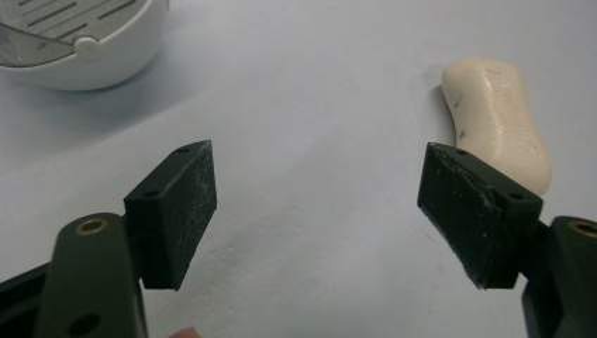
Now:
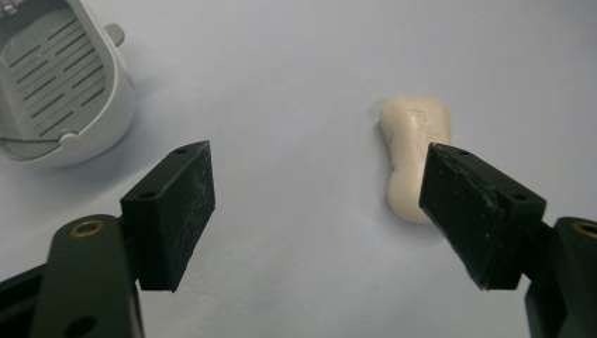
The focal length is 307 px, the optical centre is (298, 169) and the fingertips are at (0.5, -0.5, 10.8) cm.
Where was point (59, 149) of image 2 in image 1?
[72, 57]
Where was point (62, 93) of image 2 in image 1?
[74, 2]
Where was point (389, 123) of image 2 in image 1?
[457, 84]
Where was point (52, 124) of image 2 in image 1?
[57, 36]
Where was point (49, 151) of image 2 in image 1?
[59, 58]
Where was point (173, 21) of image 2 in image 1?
out of view
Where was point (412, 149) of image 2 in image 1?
[489, 112]
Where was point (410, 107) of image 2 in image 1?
[484, 67]
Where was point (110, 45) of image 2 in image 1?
out of view
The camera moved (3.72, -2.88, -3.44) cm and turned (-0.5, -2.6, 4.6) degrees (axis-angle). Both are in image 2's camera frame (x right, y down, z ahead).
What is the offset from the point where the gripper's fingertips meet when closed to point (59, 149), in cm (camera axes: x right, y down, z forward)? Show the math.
Same point in image 1: (72, 57)
Lens distortion: small
Without the rotation = (72, 57) rotated by (0.5, 2.6, -4.6) degrees = (84, 75)
Shift in y = 75 - 149 = -74 px
Pixels from centre = 75 - 169 = -94 px
Depth = (focal length * move down - pixels from centre * move ahead) / shift = (307 * (-2.88) - (-94) * (-3.44)) / (-74) = (-884.16 - 323.36) / (-74) = -1207.52 / (-74) = 16.3 cm
Right of the camera = (x - centre x) * depth / focal length = (59 - 298) * 16.3 / 307 = -12.7 cm
Down from the camera = (y - centre y) * depth / focal length = (149 - 169) * 16.3 / 307 = -1.1 cm
From the fingertips = (right, down, depth) - fingertips = (-12.7, -1.1, 16.3) - (0.5, -0.5, 10.8) = (-13.2, -0.6, 5.5) cm
Between the fingers? no
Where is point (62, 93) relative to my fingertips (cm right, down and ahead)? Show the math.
Same point in image 1: (74, 2)
Lens distortion: small
Without the rotation = (74, 2) rotated by (0.5, 2.6, -4.6) degrees = (82, 21)
Shift in y = 21 - 93 = -72 px
Pixels from centre = 21 - 169 = -148 px
Depth = (focal length * move down - pixels from centre * move ahead) / shift = (307 * (-2.88) - (-148) * (-3.44)) / (-72) = (-884.16 - 509.12) / (-72) = -1393.28 / (-72) = 19.4 cm
Right of the camera ~ -15.1 cm
Down from the camera ~ -4.8 cm
From the fingertips = (right, down, depth) - fingertips = (-15.1, -4.8, 19.4) - (0.5, -0.5, 10.8) = (-15.6, -4.3, 8.6) cm
Between the fingers? no
